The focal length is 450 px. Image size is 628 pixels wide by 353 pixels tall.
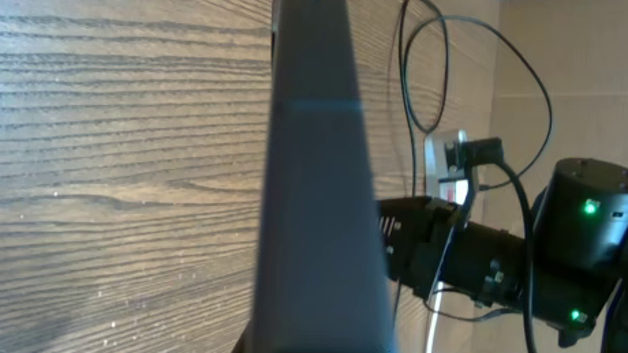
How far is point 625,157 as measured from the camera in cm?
85.6

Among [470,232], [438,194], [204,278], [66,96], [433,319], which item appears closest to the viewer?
[66,96]

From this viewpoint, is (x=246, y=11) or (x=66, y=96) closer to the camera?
(x=66, y=96)

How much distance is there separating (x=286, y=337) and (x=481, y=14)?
92.2 centimetres

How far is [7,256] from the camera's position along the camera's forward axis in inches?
8.01

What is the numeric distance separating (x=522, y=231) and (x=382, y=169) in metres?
0.553

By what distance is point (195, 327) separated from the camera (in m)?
0.311

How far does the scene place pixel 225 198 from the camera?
0.326m

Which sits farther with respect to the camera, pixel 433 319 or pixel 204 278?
pixel 433 319

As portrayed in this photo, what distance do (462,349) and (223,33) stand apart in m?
0.873

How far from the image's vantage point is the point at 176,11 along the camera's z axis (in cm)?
27.6

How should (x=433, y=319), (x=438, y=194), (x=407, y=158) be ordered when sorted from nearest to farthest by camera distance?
(x=407, y=158)
(x=438, y=194)
(x=433, y=319)

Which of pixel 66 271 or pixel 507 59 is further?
pixel 507 59

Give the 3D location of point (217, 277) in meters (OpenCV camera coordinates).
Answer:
(-0.072, 0.075, 0.326)

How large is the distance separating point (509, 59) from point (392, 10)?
21.15 inches

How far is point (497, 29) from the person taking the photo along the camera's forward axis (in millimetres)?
962

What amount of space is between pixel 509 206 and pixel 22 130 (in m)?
0.951

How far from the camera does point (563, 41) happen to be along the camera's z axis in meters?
0.912

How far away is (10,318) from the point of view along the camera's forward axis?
0.206 metres

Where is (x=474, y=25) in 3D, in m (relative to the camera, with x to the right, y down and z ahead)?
(0.290, -0.275, 0.828)

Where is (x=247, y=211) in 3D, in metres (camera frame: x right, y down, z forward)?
(-0.053, 0.028, 0.348)

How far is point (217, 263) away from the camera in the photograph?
0.325 meters

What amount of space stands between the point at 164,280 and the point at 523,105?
0.881 metres
